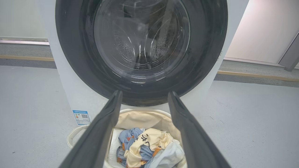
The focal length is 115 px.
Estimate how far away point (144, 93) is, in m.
0.437
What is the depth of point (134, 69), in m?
0.450
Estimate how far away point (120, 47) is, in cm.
41.2
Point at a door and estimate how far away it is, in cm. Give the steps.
Position in the image: (70, 58)
Edges: (64, 53), (219, 53)
Size in the image = 219 - 64 = 155 px
Physical size ≈ 47.2 cm
Depth = focal length × physical size / size in the image = 115 × 47.2 / 155 = 35.0 cm
